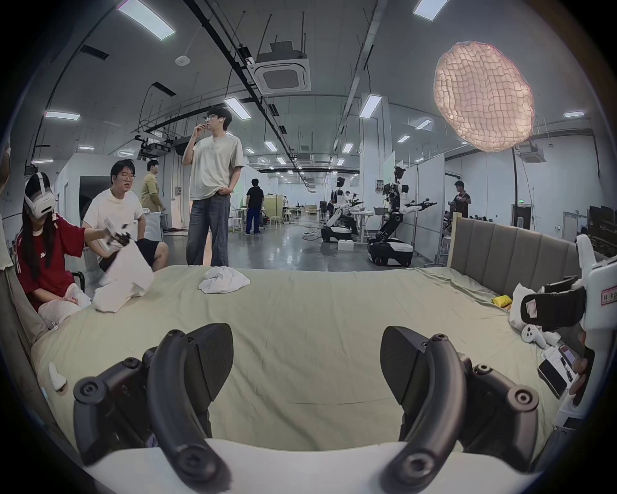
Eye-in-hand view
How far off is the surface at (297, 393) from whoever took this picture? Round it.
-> 1 foot
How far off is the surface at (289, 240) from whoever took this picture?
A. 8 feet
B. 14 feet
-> B
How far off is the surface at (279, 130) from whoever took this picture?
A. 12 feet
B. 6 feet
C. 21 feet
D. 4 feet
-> C
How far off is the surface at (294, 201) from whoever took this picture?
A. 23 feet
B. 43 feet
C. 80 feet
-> A
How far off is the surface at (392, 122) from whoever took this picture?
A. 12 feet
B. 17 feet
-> B
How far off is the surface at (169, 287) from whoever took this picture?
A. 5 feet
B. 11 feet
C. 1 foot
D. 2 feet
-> D
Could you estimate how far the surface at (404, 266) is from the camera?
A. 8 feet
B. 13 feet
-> A
